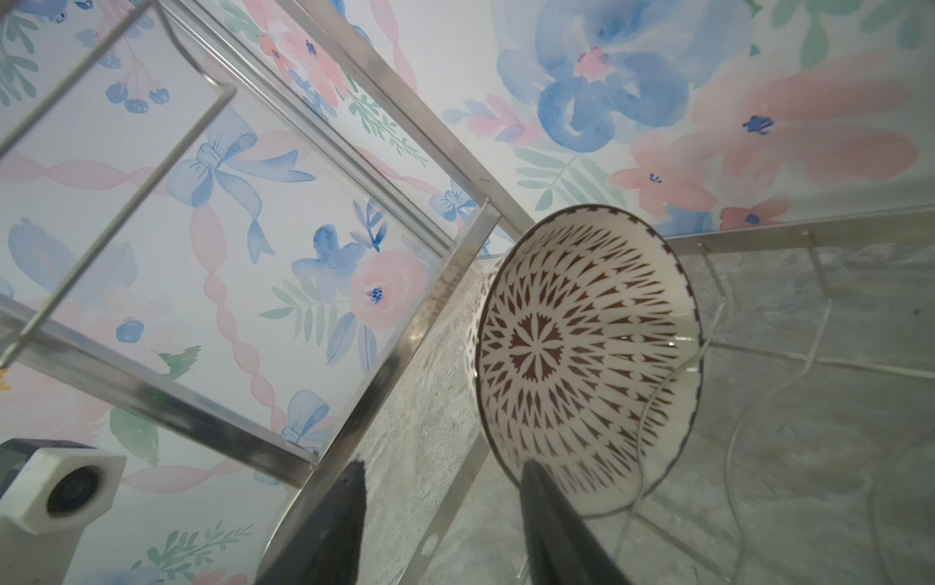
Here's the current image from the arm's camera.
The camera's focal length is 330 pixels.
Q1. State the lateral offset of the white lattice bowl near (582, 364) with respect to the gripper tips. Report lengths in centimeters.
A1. From here, 6.5cm right.

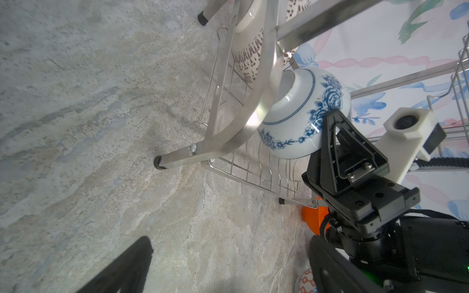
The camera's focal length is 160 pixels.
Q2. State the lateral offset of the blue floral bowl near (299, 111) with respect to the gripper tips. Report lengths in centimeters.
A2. From here, 6.9cm right.

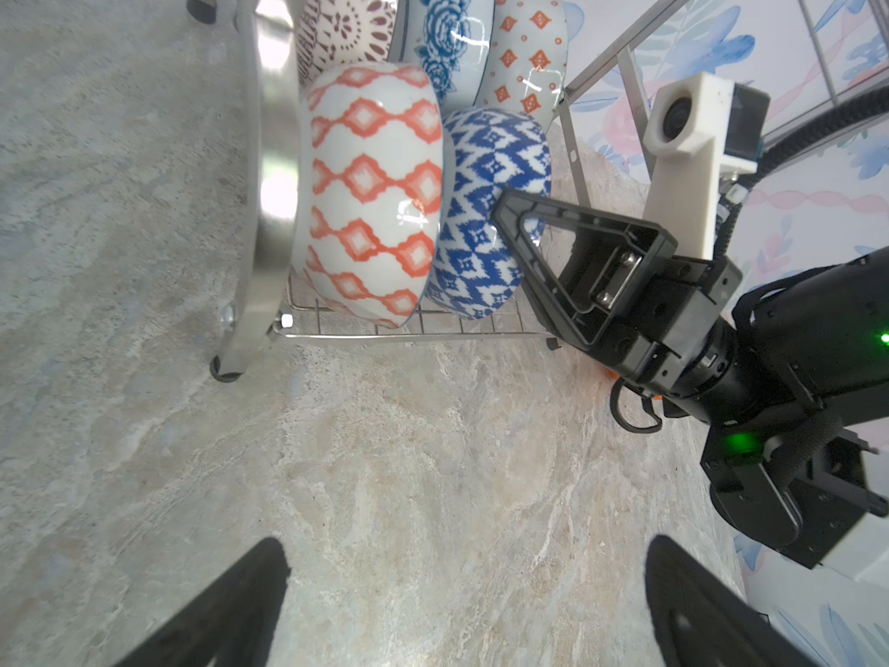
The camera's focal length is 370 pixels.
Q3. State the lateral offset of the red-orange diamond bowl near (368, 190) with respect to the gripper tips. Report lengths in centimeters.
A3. From here, 3.5cm left.

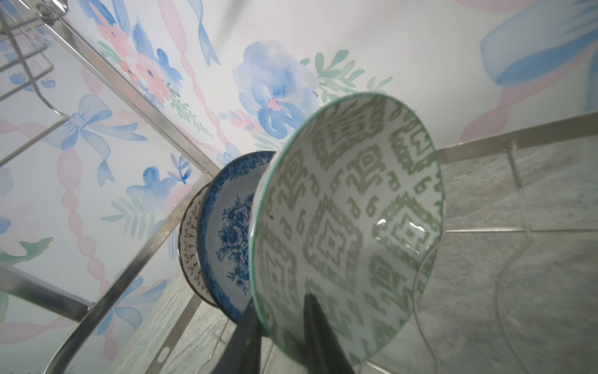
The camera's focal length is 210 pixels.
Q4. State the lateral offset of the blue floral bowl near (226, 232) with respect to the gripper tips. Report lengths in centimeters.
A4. From here, 4.6cm left.

